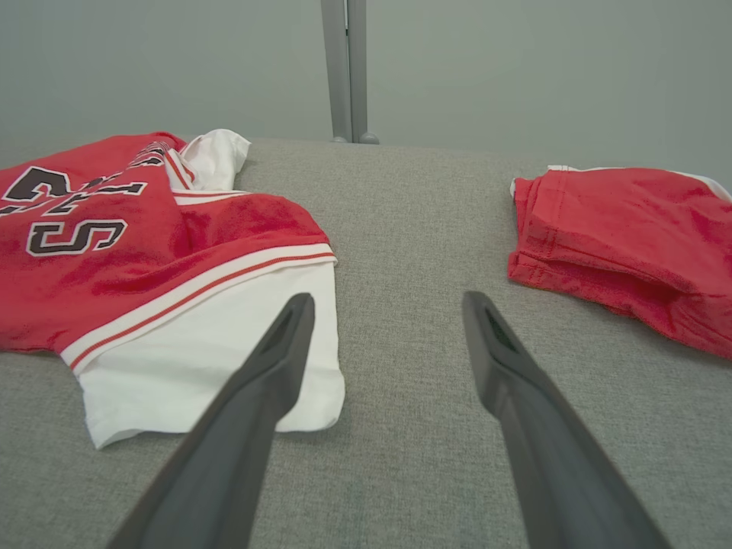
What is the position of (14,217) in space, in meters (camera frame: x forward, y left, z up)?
(0.240, 0.228, 0.037)

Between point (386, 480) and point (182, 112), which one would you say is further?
point (182, 112)

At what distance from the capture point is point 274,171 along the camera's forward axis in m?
0.354

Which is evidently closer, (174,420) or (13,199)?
(174,420)

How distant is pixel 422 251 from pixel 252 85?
0.585 m

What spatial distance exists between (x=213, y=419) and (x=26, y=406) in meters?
0.194

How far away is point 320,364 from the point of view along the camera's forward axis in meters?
0.193

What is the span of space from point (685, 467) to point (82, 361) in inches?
11.48

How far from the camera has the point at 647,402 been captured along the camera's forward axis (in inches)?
7.17

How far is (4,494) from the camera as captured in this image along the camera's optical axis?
0.164 metres

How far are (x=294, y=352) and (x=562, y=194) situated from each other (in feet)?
0.802

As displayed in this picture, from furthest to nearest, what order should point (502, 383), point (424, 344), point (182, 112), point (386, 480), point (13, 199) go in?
1. point (182, 112)
2. point (13, 199)
3. point (424, 344)
4. point (386, 480)
5. point (502, 383)

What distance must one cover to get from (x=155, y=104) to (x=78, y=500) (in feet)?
2.512

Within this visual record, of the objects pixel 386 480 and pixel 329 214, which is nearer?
pixel 386 480

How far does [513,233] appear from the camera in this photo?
0.281 metres

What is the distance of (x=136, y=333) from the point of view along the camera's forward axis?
20.2cm

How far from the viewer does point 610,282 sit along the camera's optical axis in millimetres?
213

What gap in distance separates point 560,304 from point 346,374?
13.7cm

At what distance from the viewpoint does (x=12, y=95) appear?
0.751 metres

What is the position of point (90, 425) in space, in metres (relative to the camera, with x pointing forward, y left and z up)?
(0.175, 0.129, -0.071)

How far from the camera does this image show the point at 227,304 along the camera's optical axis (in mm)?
216

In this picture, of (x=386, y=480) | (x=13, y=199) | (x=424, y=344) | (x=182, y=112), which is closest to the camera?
(x=386, y=480)

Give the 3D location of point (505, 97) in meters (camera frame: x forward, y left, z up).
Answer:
(0.653, -0.248, 0.312)
